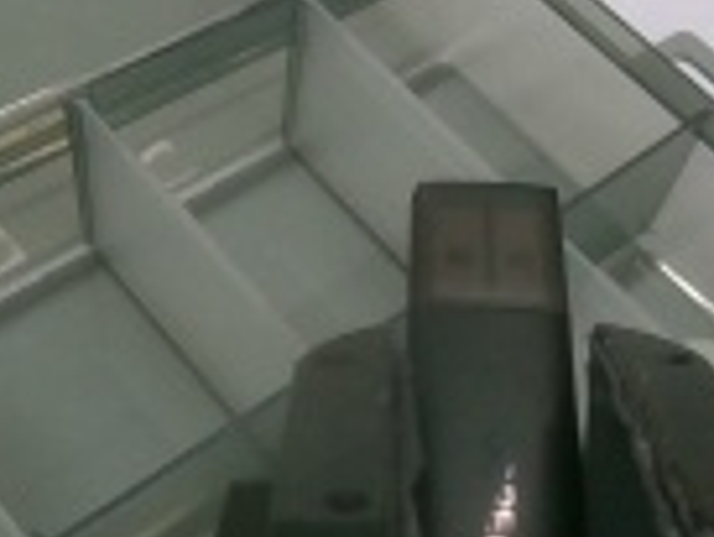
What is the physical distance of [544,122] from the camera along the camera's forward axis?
0.818 ft

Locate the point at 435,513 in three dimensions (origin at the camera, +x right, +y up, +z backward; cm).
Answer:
(0.7, -2.1, -9.6)

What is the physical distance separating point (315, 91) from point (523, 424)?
0.434ft

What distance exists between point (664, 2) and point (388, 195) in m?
0.11

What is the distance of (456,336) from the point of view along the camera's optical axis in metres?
0.11

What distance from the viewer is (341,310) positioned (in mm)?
224

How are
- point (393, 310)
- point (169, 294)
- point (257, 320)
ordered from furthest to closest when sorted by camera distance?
1. point (393, 310)
2. point (169, 294)
3. point (257, 320)

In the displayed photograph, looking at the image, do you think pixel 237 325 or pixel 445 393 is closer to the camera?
pixel 445 393

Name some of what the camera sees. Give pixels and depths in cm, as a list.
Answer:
- small dark glossy plastic block (492, 534): 9.4 cm

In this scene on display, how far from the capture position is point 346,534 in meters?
0.07

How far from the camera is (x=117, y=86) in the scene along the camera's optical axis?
19.5 centimetres

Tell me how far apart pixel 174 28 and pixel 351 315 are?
0.276ft

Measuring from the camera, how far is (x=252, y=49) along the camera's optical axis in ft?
0.70

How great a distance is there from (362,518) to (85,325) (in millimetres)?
148

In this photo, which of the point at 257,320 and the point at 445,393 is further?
the point at 257,320

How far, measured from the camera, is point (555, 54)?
0.776 feet

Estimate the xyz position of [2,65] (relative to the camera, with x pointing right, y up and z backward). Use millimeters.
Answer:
(-76, 43, -249)

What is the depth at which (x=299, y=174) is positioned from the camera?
24.0cm
